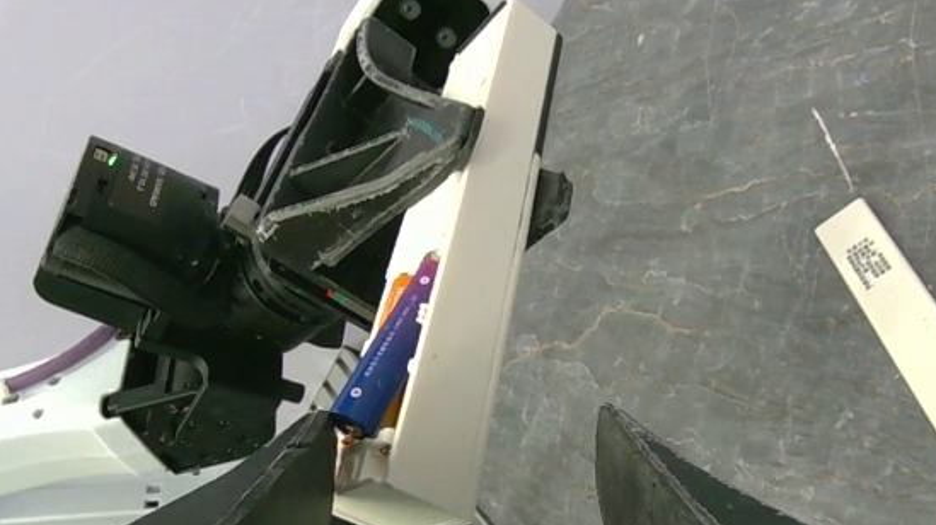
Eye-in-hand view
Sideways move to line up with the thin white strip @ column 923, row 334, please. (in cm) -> 21.0 centimetres right.
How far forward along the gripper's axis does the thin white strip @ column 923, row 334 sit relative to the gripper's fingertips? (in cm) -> About 13.5 centimetres.
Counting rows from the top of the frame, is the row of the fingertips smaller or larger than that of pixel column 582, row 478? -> Smaller.
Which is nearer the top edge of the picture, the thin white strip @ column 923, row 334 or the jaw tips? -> The thin white strip @ column 923, row 334.
